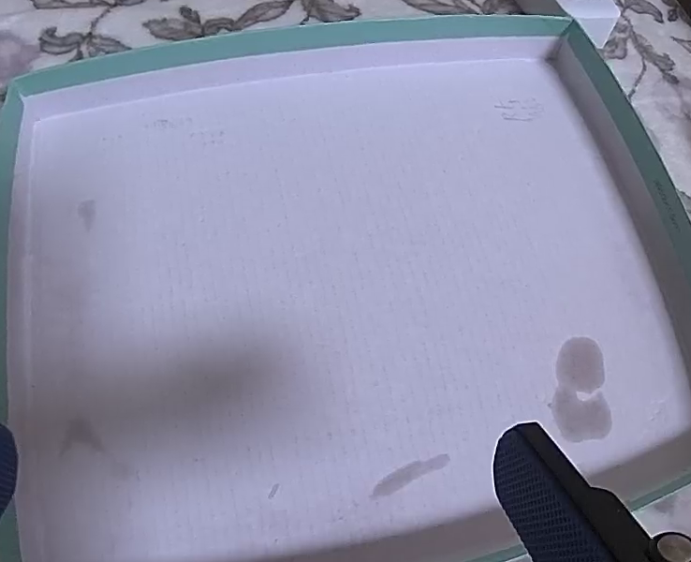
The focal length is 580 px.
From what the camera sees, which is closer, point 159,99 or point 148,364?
point 148,364

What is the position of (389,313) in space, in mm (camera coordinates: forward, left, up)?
(222, -17, -12)

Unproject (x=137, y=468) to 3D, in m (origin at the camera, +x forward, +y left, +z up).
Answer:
(0.188, 0.072, -0.068)

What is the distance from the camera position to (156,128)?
245mm

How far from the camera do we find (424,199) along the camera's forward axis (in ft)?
0.804

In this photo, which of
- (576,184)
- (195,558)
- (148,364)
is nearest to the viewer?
(195,558)

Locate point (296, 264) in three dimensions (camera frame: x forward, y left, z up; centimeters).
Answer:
(22.6, 1.9, 0.6)

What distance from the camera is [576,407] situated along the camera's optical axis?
0.215 metres

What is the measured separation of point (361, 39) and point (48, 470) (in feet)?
0.758

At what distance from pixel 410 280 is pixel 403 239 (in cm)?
1.8

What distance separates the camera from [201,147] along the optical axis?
24.3 cm

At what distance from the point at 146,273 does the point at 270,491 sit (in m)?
0.097

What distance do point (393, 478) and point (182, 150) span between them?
0.162 meters

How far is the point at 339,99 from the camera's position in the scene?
26.2cm

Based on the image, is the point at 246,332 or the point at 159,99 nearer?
the point at 246,332

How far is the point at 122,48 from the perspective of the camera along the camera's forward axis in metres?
0.267

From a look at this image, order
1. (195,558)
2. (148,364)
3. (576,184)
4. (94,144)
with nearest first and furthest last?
(195,558) → (148,364) → (94,144) → (576,184)

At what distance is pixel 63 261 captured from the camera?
215 millimetres

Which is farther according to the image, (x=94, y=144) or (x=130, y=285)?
(x=94, y=144)

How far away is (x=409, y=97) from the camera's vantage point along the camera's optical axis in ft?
0.877

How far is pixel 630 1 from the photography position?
33.8 centimetres

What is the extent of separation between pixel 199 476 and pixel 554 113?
23.8cm

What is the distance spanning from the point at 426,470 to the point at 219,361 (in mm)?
86
